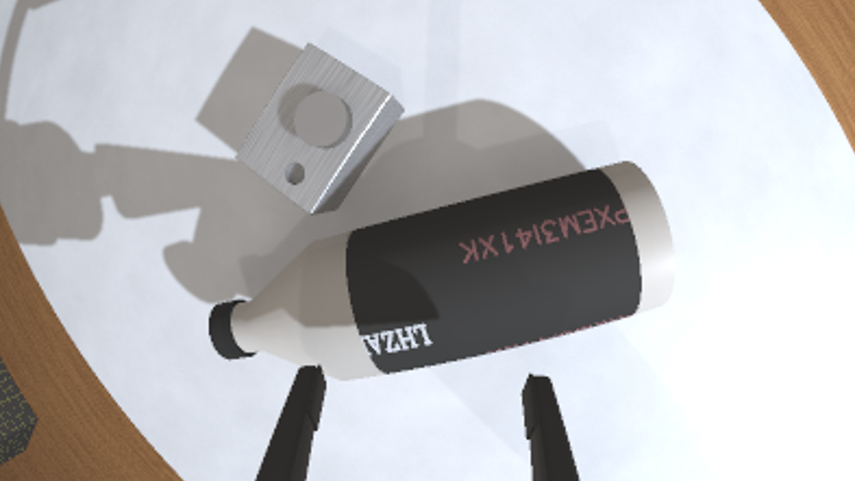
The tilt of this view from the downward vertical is 9°.
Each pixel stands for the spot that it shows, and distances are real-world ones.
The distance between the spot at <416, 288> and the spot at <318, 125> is 0.078 meters.
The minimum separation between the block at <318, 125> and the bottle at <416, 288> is 0.011 meters.
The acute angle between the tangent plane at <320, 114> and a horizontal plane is 0°.
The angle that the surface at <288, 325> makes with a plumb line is 63°.
